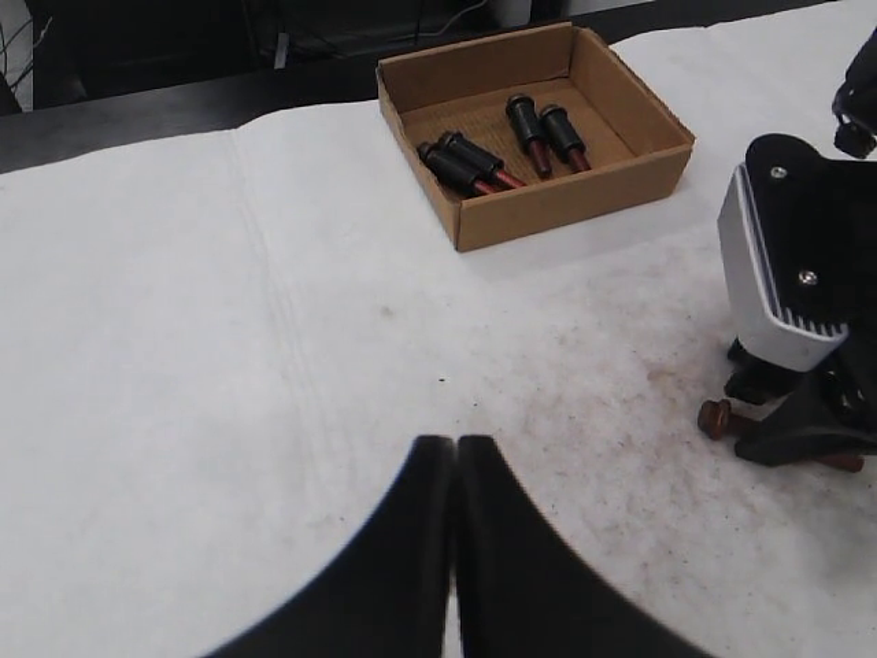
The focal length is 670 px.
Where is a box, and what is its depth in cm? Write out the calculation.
Location: (576, 206)
Edges: (407, 160), (654, 93)
Size in the image = √((654 − 407)² + (160 − 93)²) = 256 px
Actual size ≈ 16.8 cm
Distance = focal length × actual size / size in the image = 670 × 16.8 / 256 = 44.0 cm
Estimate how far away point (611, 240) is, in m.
0.412
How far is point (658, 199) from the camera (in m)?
0.434
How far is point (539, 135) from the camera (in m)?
0.449
